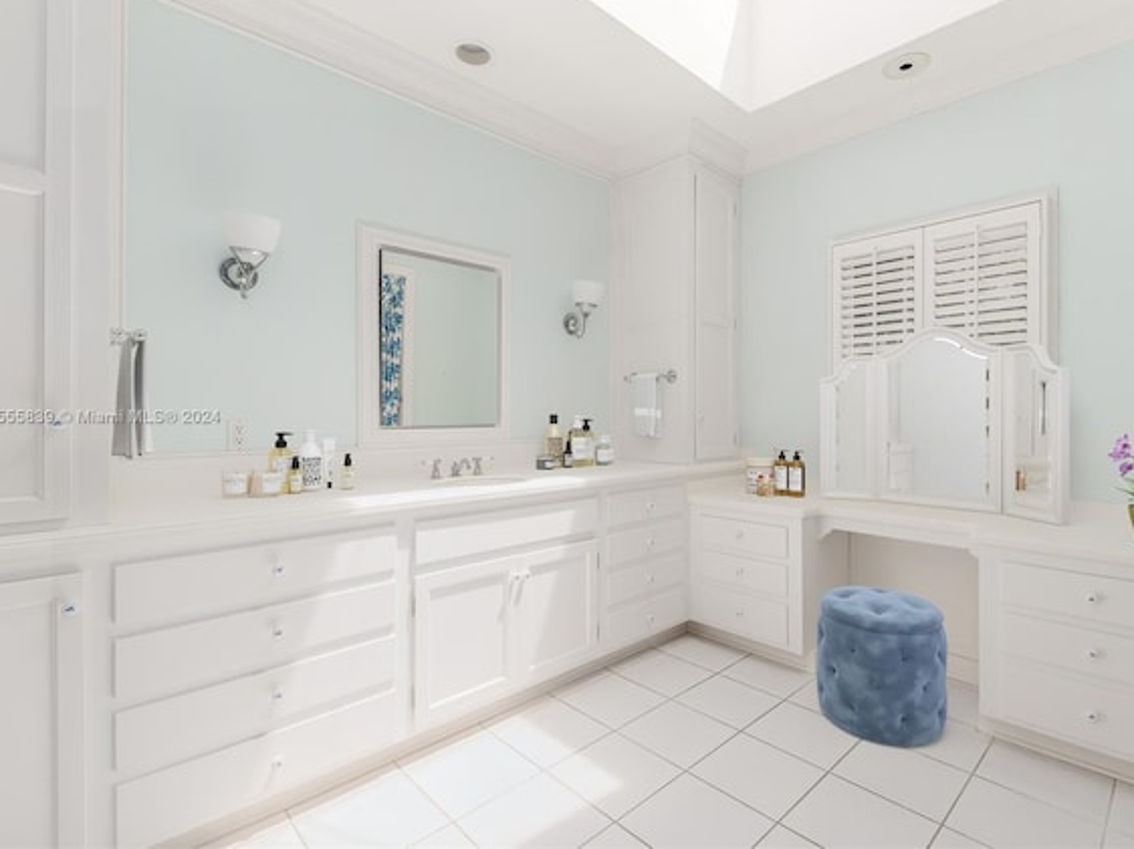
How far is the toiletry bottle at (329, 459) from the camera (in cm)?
215.5
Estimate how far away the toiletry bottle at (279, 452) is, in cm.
205.9
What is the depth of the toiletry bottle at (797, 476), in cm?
289.5
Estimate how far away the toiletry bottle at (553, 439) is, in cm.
305.5
